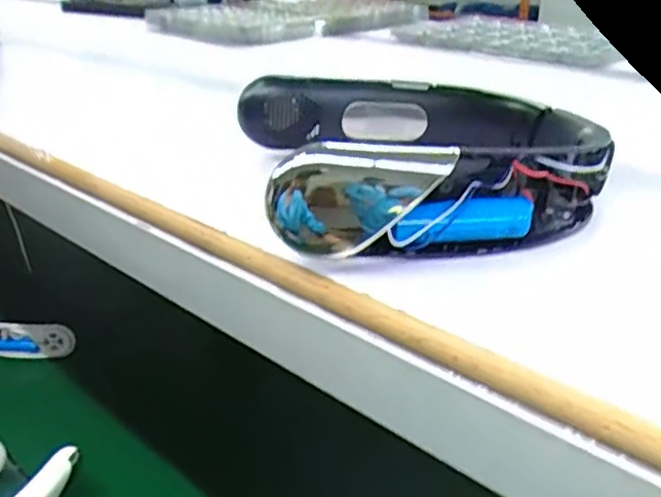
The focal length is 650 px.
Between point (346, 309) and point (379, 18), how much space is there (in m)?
0.909

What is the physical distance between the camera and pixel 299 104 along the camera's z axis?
43.8 centimetres

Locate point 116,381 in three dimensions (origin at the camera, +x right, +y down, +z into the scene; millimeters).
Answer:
(-346, 215, 1048)

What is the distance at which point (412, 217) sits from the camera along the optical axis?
29.0 cm

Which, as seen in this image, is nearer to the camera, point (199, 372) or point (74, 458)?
point (74, 458)

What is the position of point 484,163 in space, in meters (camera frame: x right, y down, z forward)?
(0.070, -0.038, 0.295)

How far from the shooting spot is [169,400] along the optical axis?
3.620ft

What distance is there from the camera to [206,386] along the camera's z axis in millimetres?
1111

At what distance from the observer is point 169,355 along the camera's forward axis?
1.028m

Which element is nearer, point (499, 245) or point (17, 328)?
point (499, 245)

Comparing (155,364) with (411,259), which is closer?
(411,259)

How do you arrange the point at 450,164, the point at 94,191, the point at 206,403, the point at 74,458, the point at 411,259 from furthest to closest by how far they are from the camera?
the point at 206,403
the point at 74,458
the point at 94,191
the point at 411,259
the point at 450,164

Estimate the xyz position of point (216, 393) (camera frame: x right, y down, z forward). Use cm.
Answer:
(-19.9, 25.3, 112.9)

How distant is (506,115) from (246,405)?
870 mm

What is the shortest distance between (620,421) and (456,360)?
2.40 inches

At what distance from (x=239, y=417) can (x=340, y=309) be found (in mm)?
958

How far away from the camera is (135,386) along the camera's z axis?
1054mm

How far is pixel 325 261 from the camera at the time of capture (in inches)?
11.42

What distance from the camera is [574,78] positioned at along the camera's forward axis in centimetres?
78.9

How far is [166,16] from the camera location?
1.106 m

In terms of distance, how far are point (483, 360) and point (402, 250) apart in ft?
0.247

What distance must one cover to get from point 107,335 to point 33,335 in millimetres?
119

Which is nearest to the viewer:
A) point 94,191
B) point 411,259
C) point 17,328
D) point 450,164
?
point 450,164
